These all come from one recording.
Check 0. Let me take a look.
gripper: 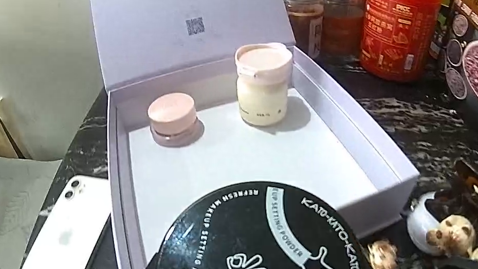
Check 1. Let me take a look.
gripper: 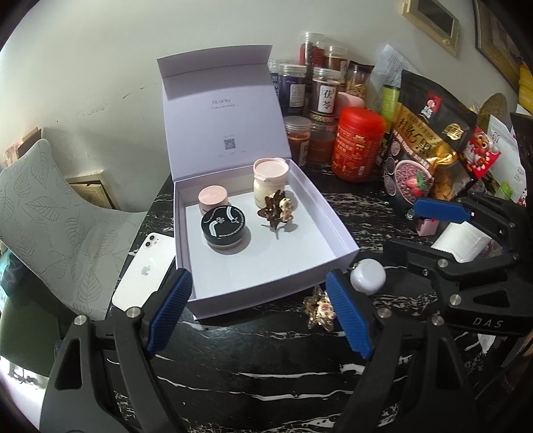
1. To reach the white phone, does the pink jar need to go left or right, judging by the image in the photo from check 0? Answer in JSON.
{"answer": "left"}
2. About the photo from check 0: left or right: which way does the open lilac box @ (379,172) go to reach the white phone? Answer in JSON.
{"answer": "left"}
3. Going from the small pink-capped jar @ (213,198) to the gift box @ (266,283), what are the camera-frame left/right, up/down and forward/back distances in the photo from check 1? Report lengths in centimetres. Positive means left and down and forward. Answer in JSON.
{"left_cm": -8.5, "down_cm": 9.9, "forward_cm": -12.5}
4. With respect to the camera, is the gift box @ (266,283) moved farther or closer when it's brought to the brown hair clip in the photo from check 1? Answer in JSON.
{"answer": "farther"}
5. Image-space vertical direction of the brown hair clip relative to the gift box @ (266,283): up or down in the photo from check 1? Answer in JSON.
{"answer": "up"}
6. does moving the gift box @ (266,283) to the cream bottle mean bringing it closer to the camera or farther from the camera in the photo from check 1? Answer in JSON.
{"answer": "farther"}
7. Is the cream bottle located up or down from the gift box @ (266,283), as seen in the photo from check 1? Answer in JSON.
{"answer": "up"}
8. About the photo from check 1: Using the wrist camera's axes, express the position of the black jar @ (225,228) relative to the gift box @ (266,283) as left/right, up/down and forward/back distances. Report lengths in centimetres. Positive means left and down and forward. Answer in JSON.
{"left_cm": 5.8, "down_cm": -5.4, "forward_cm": 8.4}
